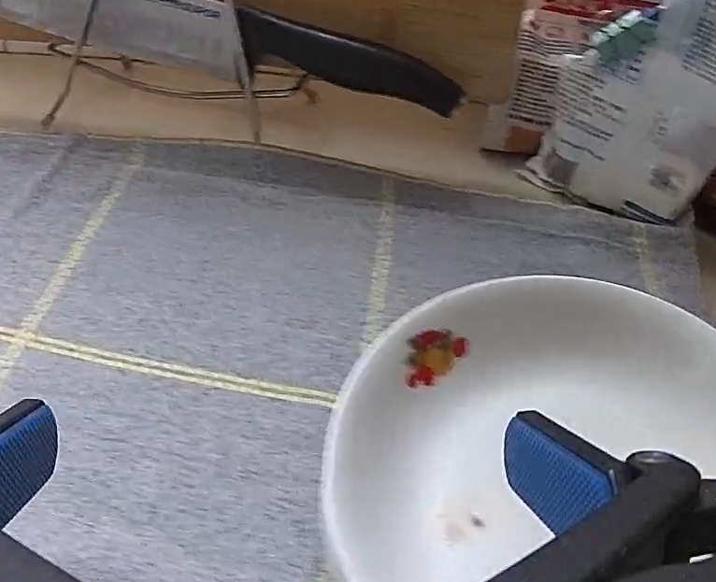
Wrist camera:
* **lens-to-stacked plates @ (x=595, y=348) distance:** 26.8 centimetres.
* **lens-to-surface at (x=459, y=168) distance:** 41.8 centimetres.
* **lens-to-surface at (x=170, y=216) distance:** 35.3 centimetres.
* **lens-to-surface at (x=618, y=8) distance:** 38.8 centimetres.
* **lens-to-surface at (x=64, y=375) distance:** 26.9 centimetres.
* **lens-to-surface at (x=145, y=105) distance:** 43.2 centimetres.
